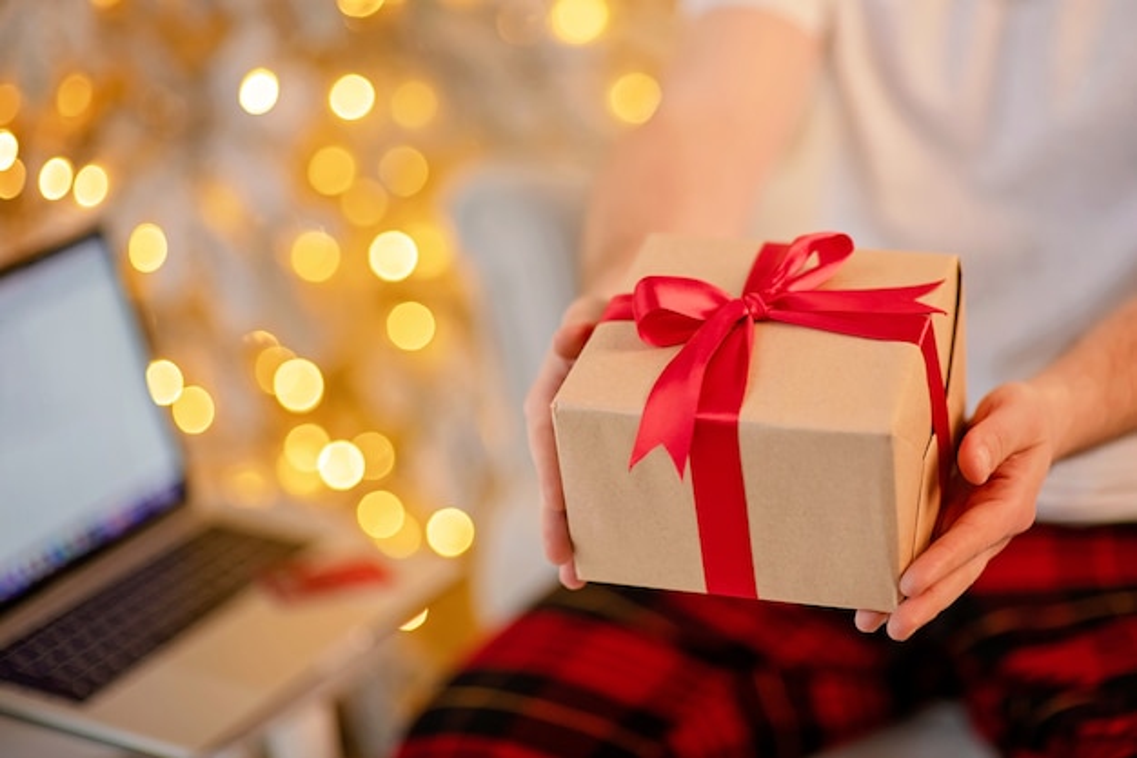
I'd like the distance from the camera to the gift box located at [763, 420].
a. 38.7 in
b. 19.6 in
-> a
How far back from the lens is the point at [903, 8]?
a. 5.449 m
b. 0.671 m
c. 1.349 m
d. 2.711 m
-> c
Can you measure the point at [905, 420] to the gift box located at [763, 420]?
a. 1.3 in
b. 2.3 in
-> b
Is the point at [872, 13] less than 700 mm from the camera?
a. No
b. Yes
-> a
